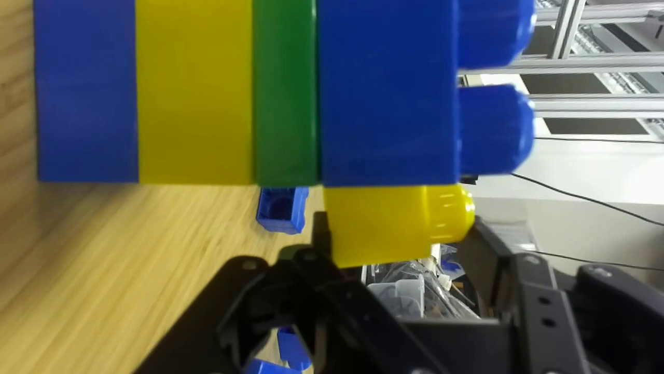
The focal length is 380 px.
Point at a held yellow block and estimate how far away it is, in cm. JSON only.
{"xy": [378, 224], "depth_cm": 14.1}
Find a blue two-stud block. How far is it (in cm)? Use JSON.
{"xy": [389, 93], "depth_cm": 10.9}
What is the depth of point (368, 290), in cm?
9.8
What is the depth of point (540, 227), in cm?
190.6
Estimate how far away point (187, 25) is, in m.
0.116
